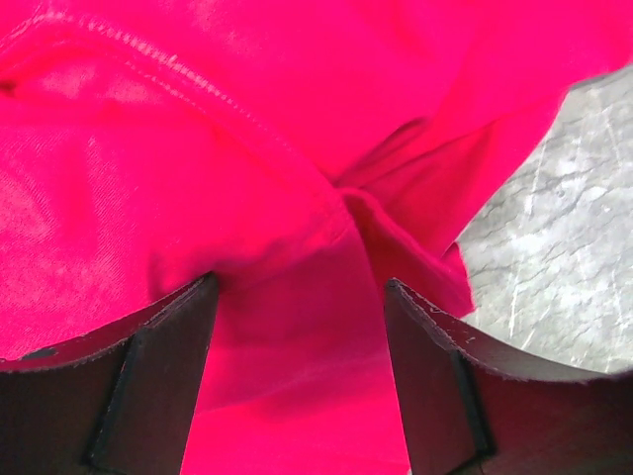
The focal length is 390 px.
I wonder if point [606, 341] is further away from the camera than the pink cloth at [246, 148].
1. No
2. Yes
2. Yes
How far away does point [326, 303] sit from the point where this was shot?
1. 301 millimeters
2. 158 millimeters
3. 573 millimeters
4. 83 millimeters
2. 158 millimeters
Of the two, point [166, 442] and point [156, 55], which is closest to the camera?
1. point [166, 442]
2. point [156, 55]
1. point [166, 442]
What's the depth of point [572, 351] in this frame?
1. 233 millimeters
2. 56 millimeters
3. 478 millimeters
4. 114 millimeters
1. 233 millimeters
Could you estimate how far point [249, 351] is from the camera?
1. 159 millimeters
2. 513 millimeters
3. 347 millimeters
4. 235 millimeters
1. 159 millimeters
What's the z-distance of point [95, 53] from the camera?
1. 246 millimeters
2. 128 millimeters
2. 128 millimeters
